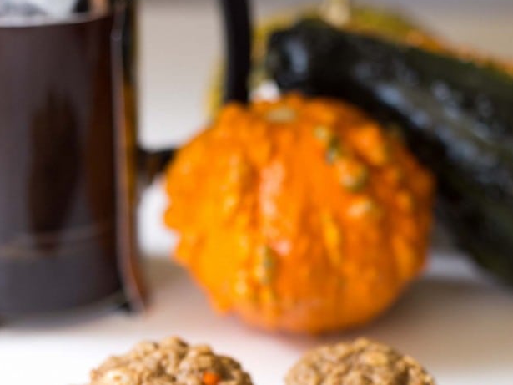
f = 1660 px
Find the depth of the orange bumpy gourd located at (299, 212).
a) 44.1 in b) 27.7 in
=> b)
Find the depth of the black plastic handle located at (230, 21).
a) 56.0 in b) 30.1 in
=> b)
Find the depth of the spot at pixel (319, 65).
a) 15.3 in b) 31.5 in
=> b)
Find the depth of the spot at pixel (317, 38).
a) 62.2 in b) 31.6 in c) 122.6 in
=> b)
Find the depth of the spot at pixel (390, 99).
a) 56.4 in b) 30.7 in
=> b)
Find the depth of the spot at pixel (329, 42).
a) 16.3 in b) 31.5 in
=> b)
